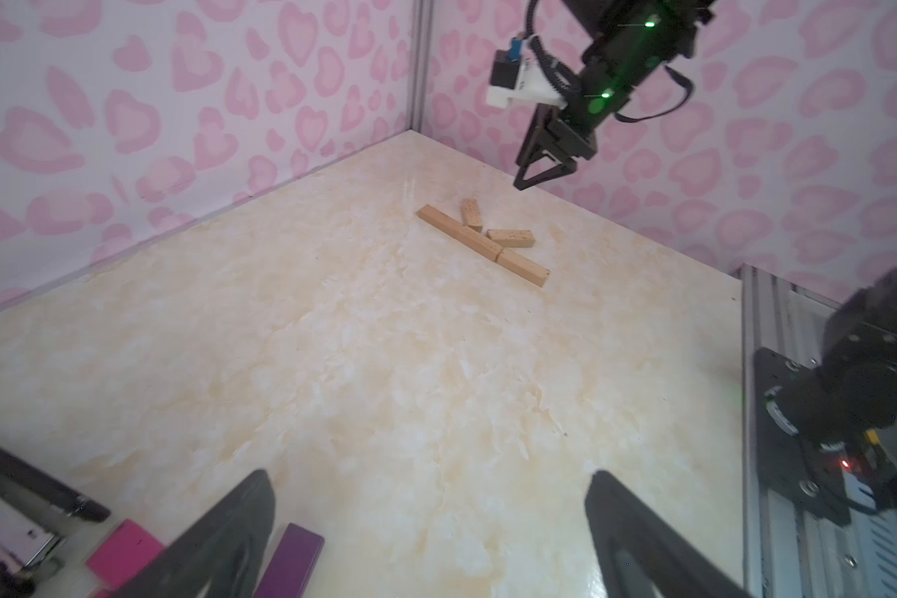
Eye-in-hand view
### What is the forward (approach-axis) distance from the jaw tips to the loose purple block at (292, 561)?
about 71 millimeters

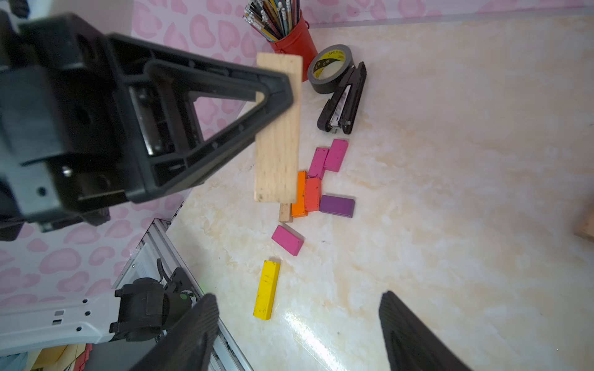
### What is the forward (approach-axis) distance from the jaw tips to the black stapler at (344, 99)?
about 400 millimeters

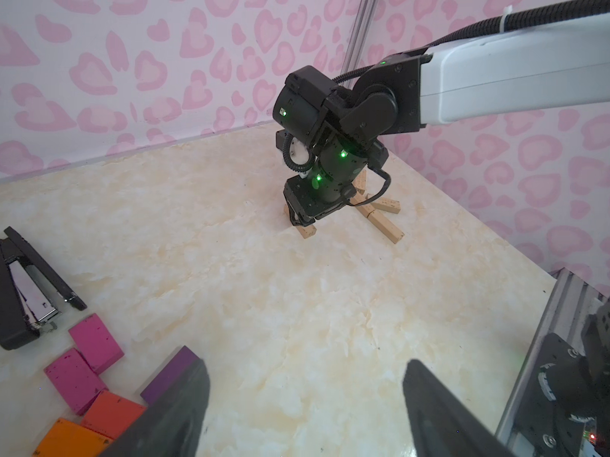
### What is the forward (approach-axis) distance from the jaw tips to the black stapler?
about 179 millimeters

